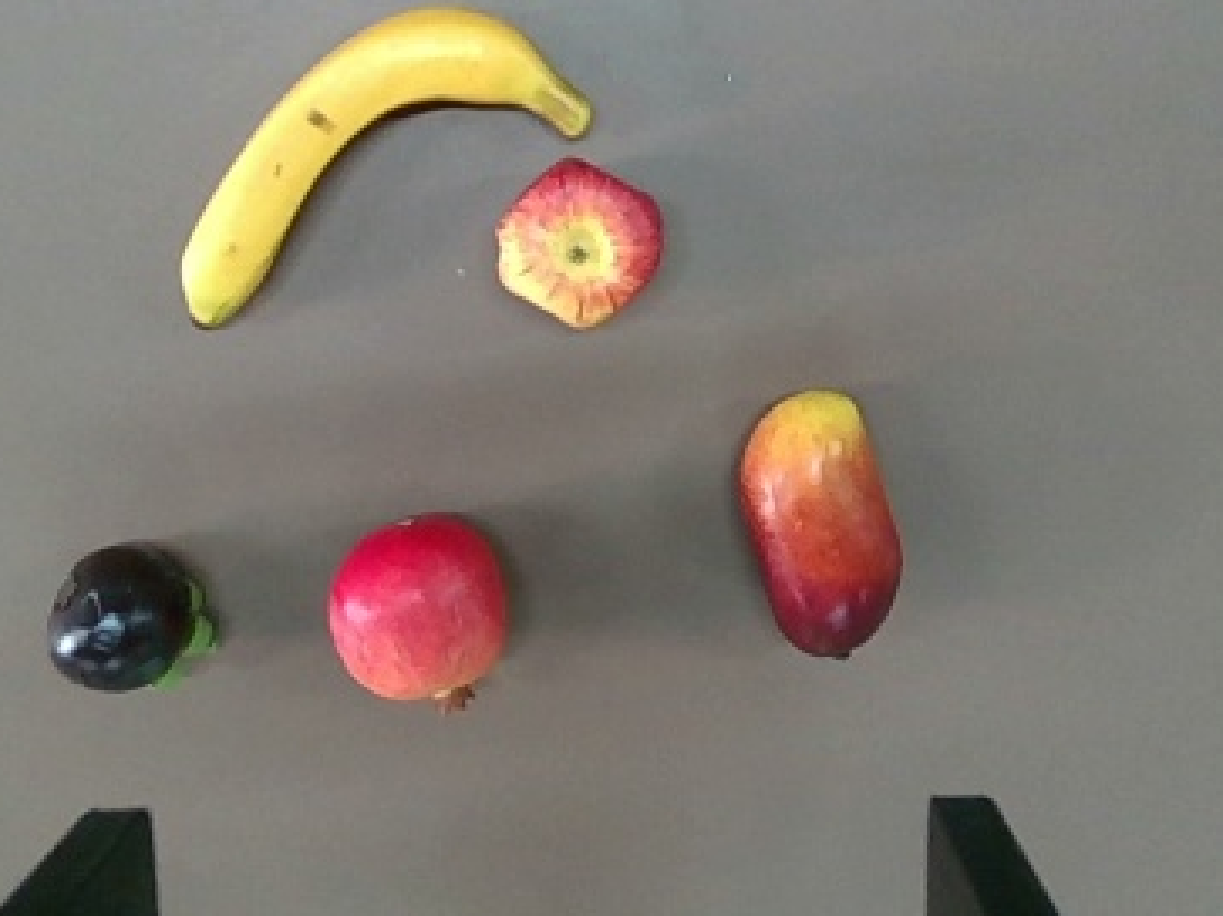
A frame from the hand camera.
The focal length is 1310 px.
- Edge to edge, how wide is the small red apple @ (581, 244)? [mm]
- About 62mm
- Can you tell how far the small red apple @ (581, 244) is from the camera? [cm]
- About 52.1cm
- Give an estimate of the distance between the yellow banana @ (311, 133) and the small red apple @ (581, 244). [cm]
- About 11.9cm
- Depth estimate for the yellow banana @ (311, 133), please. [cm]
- About 52.9cm
